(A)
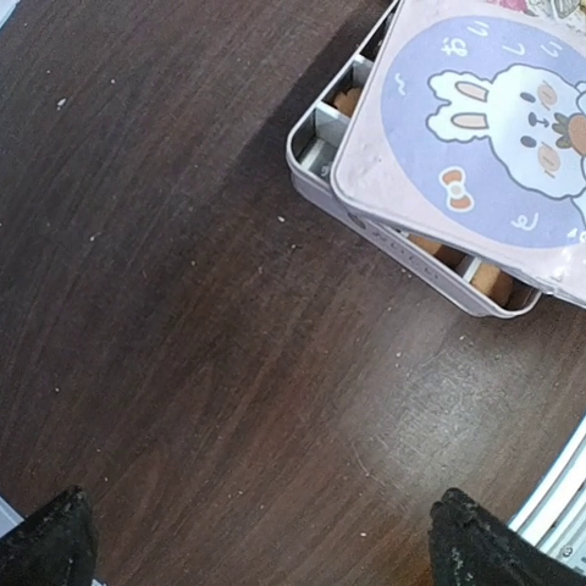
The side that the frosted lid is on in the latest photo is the right.
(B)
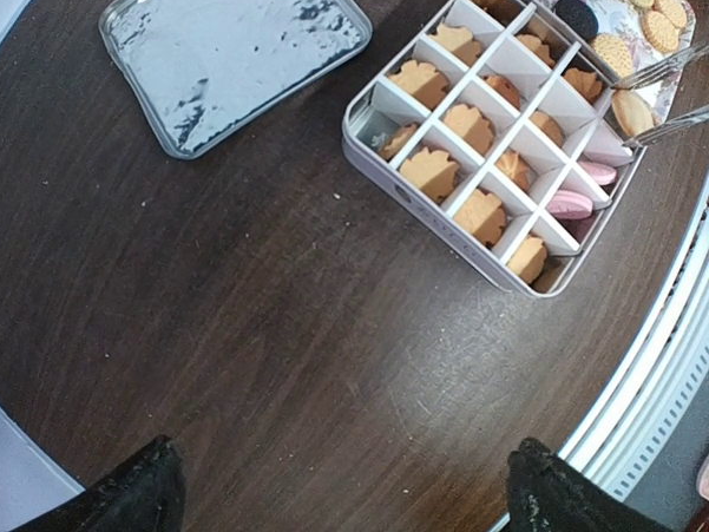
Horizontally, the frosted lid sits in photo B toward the left.
